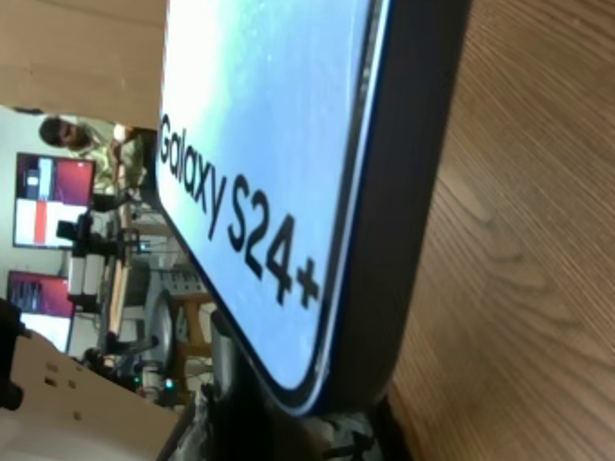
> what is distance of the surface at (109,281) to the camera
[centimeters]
288.2 cm
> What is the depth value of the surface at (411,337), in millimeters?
512 mm
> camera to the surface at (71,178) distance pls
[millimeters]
3104 mm
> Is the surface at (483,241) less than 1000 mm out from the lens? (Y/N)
Y
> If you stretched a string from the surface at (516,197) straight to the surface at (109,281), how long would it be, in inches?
107.5 in
